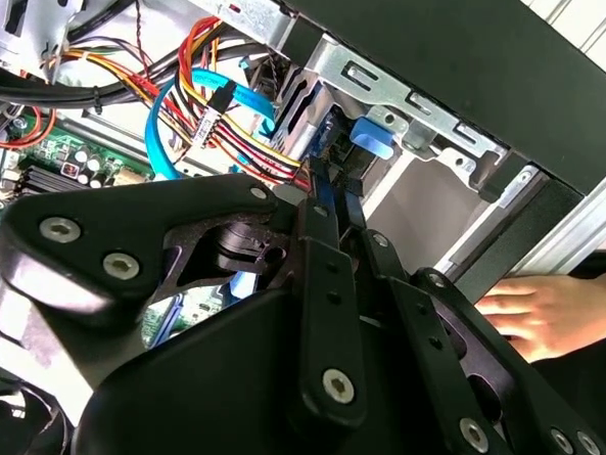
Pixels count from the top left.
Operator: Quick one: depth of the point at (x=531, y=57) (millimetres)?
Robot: 126 mm
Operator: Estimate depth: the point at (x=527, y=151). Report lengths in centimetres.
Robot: 14.5 cm
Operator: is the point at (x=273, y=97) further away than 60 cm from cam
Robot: no
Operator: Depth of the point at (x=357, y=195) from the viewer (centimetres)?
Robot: 14.9 cm
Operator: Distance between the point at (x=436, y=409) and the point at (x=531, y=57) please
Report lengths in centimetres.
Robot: 11.3 cm
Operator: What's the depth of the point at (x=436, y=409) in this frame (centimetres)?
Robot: 7.0 cm
